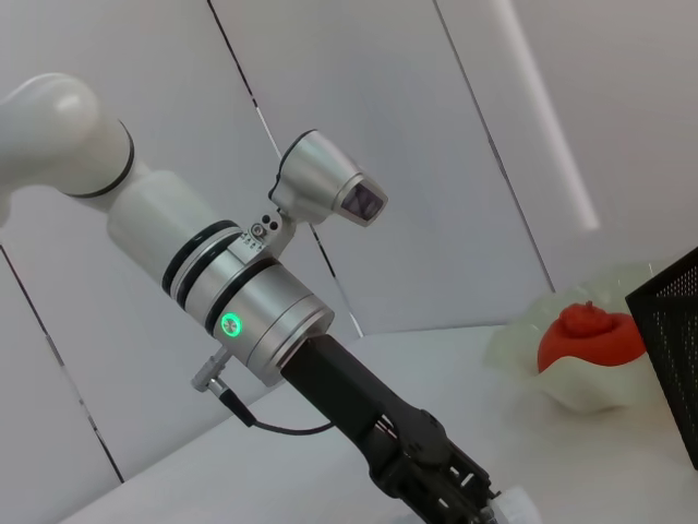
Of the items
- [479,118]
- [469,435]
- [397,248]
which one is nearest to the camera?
[469,435]

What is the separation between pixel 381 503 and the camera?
0.500m

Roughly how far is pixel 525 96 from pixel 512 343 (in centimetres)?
25.0

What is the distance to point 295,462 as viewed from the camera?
657 millimetres

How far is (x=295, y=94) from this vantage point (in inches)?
37.30

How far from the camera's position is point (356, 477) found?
562 mm

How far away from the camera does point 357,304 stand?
1.042 meters

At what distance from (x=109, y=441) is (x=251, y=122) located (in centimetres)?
50.4

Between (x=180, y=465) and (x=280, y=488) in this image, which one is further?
(x=180, y=465)

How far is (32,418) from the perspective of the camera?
85.2 centimetres

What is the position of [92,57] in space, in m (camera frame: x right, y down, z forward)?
(-0.366, -0.286, 0.925)

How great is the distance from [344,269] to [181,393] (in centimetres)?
30.2

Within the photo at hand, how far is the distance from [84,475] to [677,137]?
0.798 meters

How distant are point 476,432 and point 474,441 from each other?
0.016 m

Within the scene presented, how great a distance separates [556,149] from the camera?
653mm

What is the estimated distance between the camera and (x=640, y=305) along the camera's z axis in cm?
36.2

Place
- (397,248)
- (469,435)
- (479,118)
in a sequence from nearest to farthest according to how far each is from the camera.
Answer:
(469,435)
(479,118)
(397,248)

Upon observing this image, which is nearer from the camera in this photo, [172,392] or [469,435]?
[469,435]

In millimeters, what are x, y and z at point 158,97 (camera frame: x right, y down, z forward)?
(-286, -241, 964)

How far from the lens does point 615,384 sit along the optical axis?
45.2cm

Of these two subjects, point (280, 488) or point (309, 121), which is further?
point (309, 121)

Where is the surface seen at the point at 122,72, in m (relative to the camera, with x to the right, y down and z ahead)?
(-0.330, -0.270, 0.943)

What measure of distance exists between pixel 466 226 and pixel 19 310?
0.578 metres
